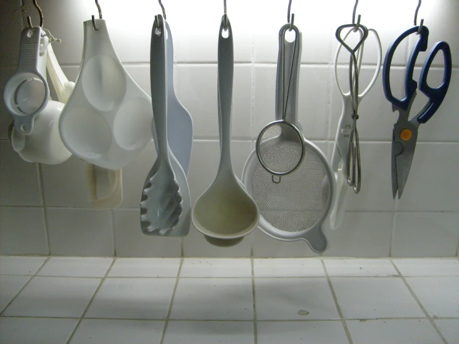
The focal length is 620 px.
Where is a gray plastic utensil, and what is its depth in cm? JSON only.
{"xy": [227, 189], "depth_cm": 76.7}
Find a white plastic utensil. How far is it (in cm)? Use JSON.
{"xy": [304, 184], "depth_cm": 79.9}
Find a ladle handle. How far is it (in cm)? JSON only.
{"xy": [225, 89], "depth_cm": 71.8}
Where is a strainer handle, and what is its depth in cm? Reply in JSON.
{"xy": [288, 76], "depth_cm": 74.6}
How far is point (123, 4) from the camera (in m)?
0.840
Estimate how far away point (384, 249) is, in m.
0.942
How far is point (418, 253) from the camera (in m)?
0.946
